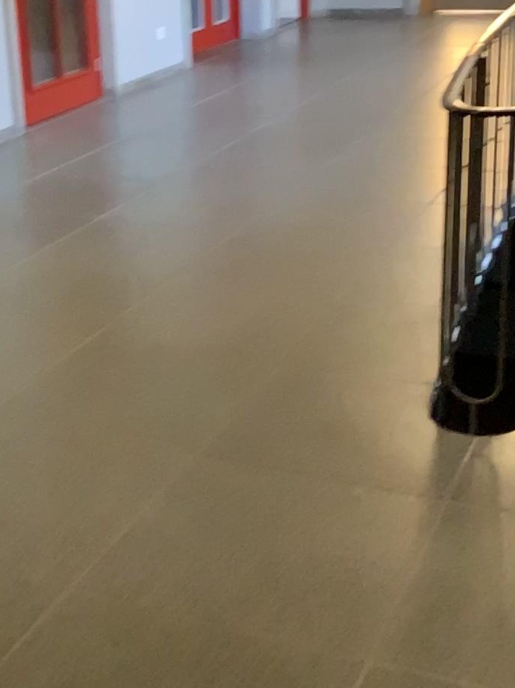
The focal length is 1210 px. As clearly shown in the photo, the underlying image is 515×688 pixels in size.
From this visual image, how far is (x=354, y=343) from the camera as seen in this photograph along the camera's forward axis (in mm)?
4050

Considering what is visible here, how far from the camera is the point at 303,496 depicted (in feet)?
10.1

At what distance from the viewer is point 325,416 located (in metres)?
3.52

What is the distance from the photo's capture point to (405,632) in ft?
8.44

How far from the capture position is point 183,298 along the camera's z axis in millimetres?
4473

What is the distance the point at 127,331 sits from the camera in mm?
4156

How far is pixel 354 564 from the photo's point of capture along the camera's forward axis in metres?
2.81

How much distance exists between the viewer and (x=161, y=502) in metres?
3.07

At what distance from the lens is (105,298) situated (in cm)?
449
